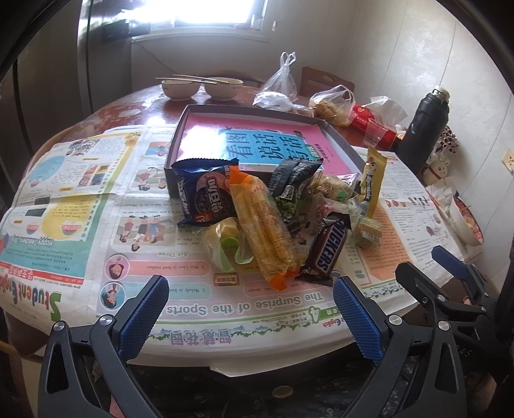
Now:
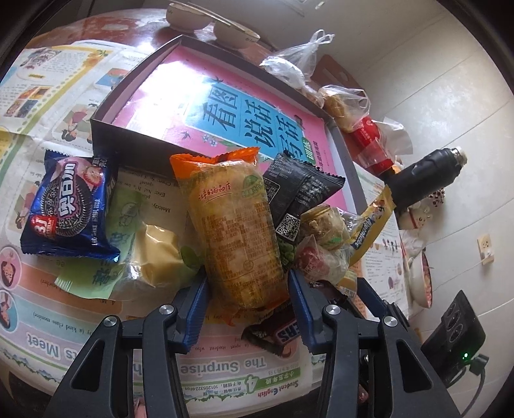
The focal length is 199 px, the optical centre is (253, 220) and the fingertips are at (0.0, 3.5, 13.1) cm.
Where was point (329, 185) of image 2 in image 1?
[311, 164]
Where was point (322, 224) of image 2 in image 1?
[325, 186]
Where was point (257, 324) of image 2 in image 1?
[303, 265]
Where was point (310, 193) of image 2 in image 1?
[297, 171]
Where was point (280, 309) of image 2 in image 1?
[312, 244]
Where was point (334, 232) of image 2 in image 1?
[336, 188]
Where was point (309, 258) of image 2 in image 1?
[325, 210]
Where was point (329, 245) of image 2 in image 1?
[340, 200]
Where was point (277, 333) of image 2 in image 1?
[316, 263]
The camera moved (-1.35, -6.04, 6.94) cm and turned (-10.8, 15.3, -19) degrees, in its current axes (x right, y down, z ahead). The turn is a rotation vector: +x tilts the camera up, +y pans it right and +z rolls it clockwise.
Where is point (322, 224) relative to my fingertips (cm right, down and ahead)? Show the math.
In image 1: (325, 186)
Lens distortion: small
Corrected for the turn = (325, 186) rotated by (10.8, -15.3, 19) degrees = (284, 166)
Disparity in y = 166 − 224 = -58 px
Pixels from centre = 166 − 220 = -54 px
Depth = (focal length × move down − pixels from centre × move ahead) / disparity = (199 × (-6.04) − (-54) × 6.94) / (-58) = (-1201.96 − (-374.76)) / (-58) = -827.2 / (-58) = 14.3 cm
Right of the camera ≈ 5.2 cm
Down from the camera ≈ 0.3 cm
From the fingertips = (right, down, depth) − fingertips = (5.2, 0.3, 14.3) − (0.0, 3.5, 13.1) = (5.2, -3.2, 1.2) cm
Would closing now pinch that exact spot? no
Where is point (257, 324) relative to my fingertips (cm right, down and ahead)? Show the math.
In image 1: (303, 265)
Lens distortion: too large to triangulate
Depth by eye ≈ 12.7 cm
Right of the camera ≈ 0.3 cm
Down from the camera ≈ 7.4 cm
From the fingertips = (right, down, depth) − fingertips = (0.3, 7.4, 12.7) − (0.0, 3.5, 13.1) = (0.3, 3.9, -0.4) cm
Would closing now pinch that exact spot? no
